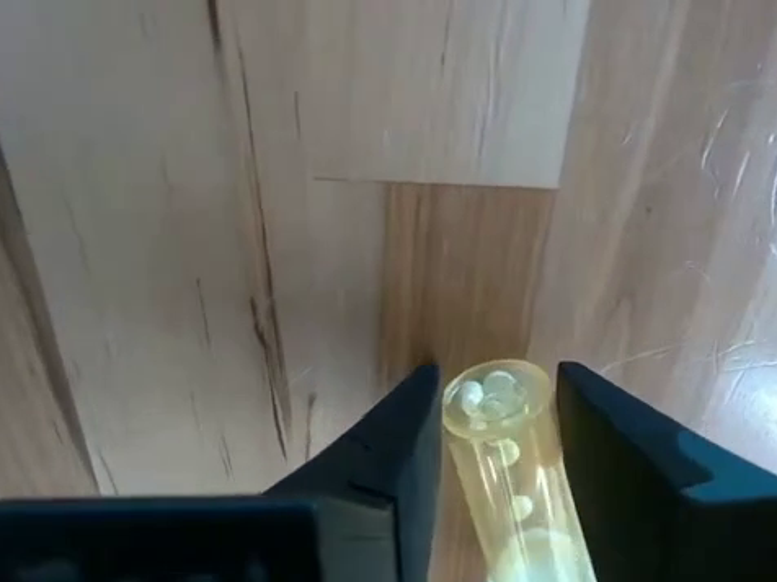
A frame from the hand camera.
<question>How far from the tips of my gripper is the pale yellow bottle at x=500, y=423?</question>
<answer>About 0.8 centimeters from the pale yellow bottle at x=500, y=423.</answer>
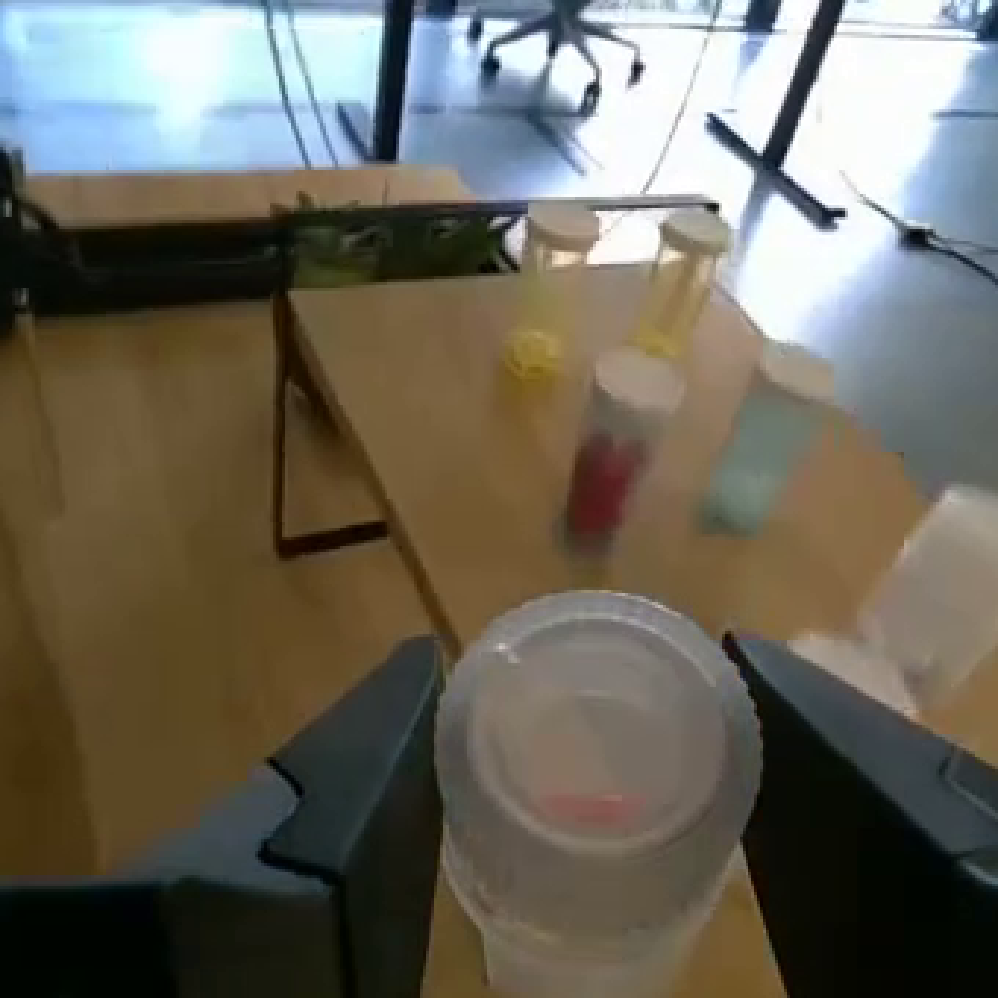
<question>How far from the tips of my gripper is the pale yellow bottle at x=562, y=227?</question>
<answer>About 24.6 centimeters from the pale yellow bottle at x=562, y=227.</answer>
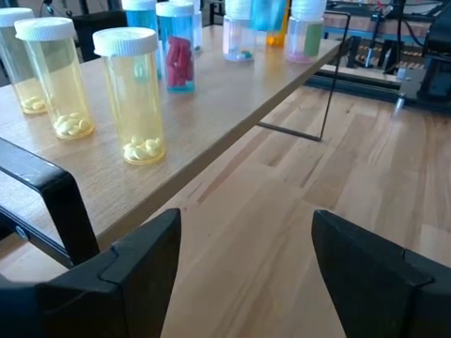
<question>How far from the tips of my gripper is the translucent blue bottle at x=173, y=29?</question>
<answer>About 17.2 centimeters from the translucent blue bottle at x=173, y=29.</answer>
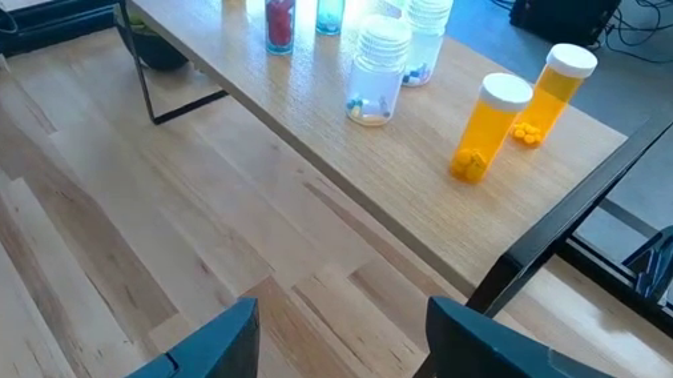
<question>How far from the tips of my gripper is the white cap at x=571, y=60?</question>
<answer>About 23.3 centimeters from the white cap at x=571, y=60.</answer>
